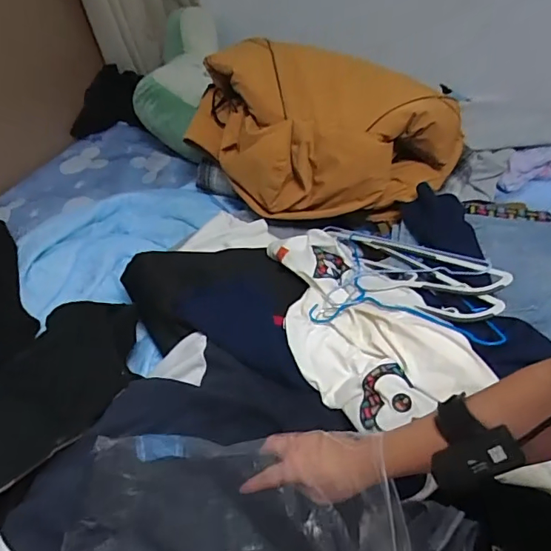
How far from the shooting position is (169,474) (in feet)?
1.86

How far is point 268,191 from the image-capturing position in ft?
3.48

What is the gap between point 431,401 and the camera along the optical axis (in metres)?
0.70

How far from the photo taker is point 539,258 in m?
0.89

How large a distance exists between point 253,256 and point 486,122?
0.72 meters

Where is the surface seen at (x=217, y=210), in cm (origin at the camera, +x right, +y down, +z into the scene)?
(-13.8, -15.3, 116.3)

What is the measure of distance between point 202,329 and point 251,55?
2.153 ft

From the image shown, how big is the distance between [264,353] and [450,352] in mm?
289

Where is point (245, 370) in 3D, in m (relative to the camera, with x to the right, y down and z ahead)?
(-0.048, 0.151, 0.780)

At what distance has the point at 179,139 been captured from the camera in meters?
1.36

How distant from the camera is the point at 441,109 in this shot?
1067mm

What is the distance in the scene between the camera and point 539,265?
2.858ft

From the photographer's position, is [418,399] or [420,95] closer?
[418,399]

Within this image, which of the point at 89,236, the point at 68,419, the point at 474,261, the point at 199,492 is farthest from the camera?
the point at 89,236

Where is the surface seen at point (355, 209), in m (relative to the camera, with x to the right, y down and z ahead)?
(0.172, -0.140, 1.051)

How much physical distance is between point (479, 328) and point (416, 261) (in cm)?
18.4

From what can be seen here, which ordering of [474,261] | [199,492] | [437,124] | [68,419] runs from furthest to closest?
1. [437,124]
2. [474,261]
3. [68,419]
4. [199,492]

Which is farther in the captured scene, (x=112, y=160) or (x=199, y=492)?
(x=112, y=160)

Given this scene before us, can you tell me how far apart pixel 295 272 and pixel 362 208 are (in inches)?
10.22

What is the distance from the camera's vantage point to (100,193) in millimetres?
1338

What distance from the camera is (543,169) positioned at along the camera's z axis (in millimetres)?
1262

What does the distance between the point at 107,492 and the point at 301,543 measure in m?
0.23

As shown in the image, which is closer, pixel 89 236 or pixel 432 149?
pixel 432 149
